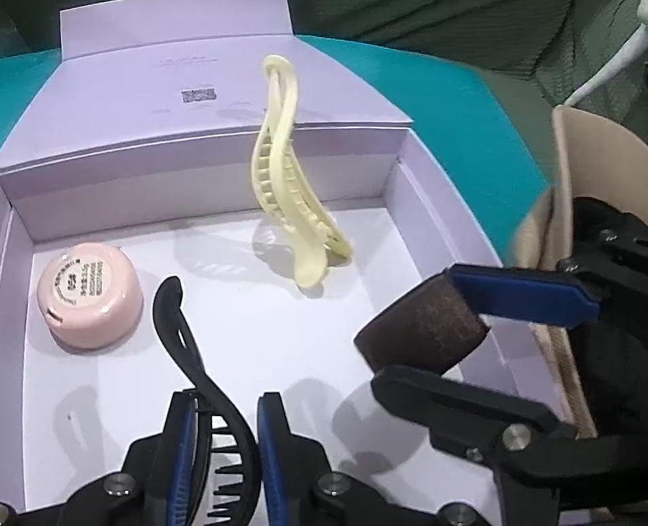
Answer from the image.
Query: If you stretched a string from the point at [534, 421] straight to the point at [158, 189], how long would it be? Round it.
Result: 18 centimeters
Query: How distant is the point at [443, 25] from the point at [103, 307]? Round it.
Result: 41 centimeters
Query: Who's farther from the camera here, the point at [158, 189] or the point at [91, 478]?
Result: the point at [158, 189]
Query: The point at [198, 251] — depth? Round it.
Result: 20 centimeters
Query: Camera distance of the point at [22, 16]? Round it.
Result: 30 centimeters
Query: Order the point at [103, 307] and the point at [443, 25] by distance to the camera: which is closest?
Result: the point at [103, 307]
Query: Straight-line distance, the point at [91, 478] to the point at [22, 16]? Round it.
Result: 44 centimeters
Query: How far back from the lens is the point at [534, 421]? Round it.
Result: 9 centimeters
